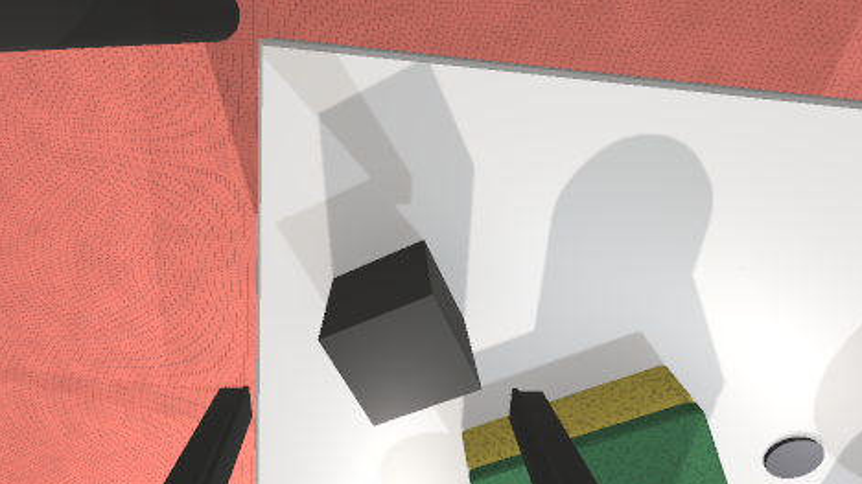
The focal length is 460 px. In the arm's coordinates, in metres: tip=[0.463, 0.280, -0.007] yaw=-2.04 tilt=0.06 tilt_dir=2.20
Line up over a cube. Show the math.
Cube: at (398, 335)
Going straight down, the gripper lands at: (381, 345)
Error right in the image ≈ 0.006 m
Error up in the image ≈ 0.004 m
Image right, in the arm's axes = (cos(yaw), sin(yaw)) = (cos(-2.04), sin(-2.04)) = (-0.452, -0.892)
Image up, in the arm's axes = (-sin(yaw), cos(yaw)) = (0.892, -0.452)
Move = error right * image right + error up * image up = 0.006 * (-0.452, -0.892) + 0.004 * (0.892, -0.452) = (0.001, -0.007) m
New position = tip + move = (0.463, 0.280) + (0.001, -0.007) = (0.464, 0.273) m
Distance to move = sqrt(0.001^2 + (-0.007)^2) = 0.007 m
Already lined up (within 0.02 m)? 0.007 < 0.02, so yes
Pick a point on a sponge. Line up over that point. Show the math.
Sponge: at (623, 451)
Going straight down, the gripper lands at: (381, 345)
Error right in the image ≈ 0.096 m
Error up in the image ≈ -0.059 m
Image right, in the arm's axes = (cos(yaw), sin(yaw)) = (cos(-2.04), sin(-2.04)) = (-0.452, -0.892)
Image up, in the arm's axes = (-sin(yaw), cos(yaw)) = (0.892, -0.452)
Move = error right * image right + error up * image up = 0.096 * (-0.452, -0.892) + (-0.059) * (0.892, -0.452) = (-0.096, -0.059) m
New position = tip + move = (0.463, 0.280) + (-0.096, -0.059) = (0.367, 0.221) m
Distance to move = sqrt((-0.096)^2 + (-0.059)^2) = 0.113 m
Already lined up (within 0.02 m)? 0.113 >= 0.02, so no
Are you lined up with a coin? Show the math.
Coin: at (792, 457)
Going straight down, the gripper lands at: (381, 345)
Error right in the image ≈ 0.190 m
Error up in the image ≈ -0.089 m
Image right, in the arm's axes = (cos(yaw), sin(yaw)) = (cos(-2.04), sin(-2.04)) = (-0.452, -0.892)
Image up, in the arm's axes = (-sin(yaw), cos(yaw)) = (0.892, -0.452)
Move = error right * image right + error up * image up = 0.190 * (-0.452, -0.892) + (-0.089) * (0.892, -0.452) = (-0.165, -0.129) m
New position = tip + move = (0.463, 0.280) + (-0.165, -0.129) = (0.298, 0.151) m
Distance to move = sqrt((-0.165)^2 + (-0.129)^2) = 0.209 m
Lined up (within 0.02 m)? 0.209 >= 0.02, so no
